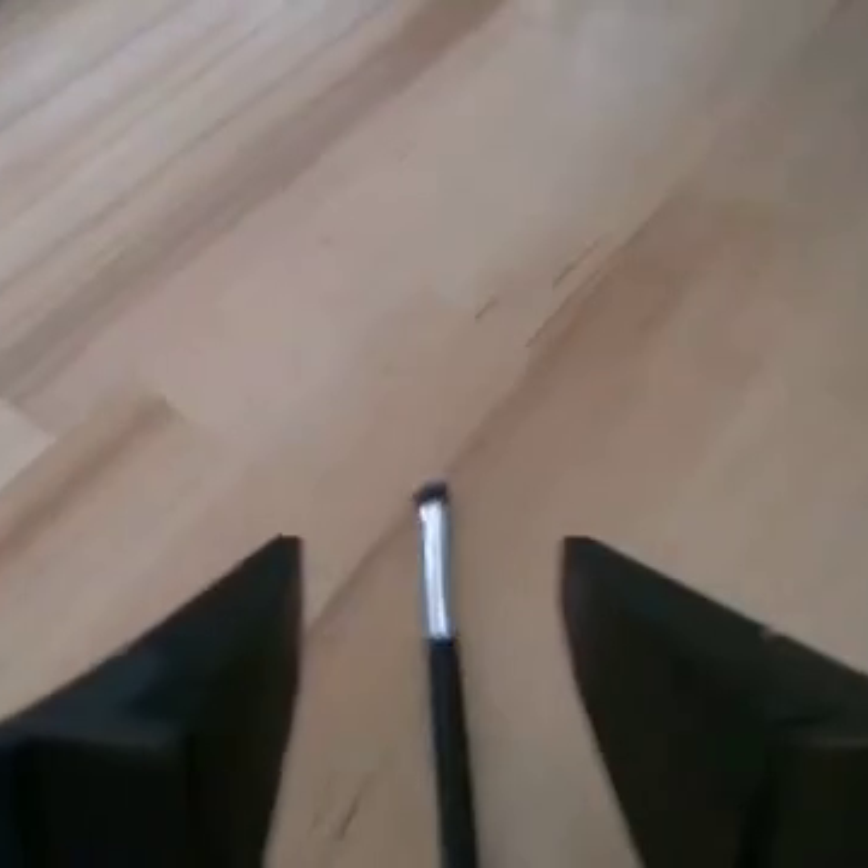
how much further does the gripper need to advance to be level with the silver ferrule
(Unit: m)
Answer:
0.062
